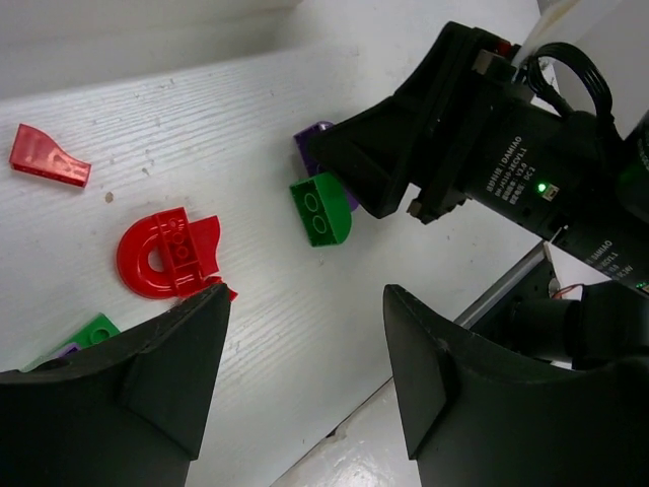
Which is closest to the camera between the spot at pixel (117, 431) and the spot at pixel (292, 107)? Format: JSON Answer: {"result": "spot at pixel (117, 431)"}
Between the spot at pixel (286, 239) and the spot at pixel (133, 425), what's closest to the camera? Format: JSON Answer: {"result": "spot at pixel (133, 425)"}
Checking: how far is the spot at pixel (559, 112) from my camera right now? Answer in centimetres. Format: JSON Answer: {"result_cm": 19.8}
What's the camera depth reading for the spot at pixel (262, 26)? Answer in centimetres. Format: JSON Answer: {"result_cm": 27.3}
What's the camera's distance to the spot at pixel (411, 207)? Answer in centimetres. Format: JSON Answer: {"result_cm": 22.0}
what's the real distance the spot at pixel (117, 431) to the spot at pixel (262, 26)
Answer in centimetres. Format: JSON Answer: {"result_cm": 27.6}
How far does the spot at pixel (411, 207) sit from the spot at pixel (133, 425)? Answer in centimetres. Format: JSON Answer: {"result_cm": 17.7}
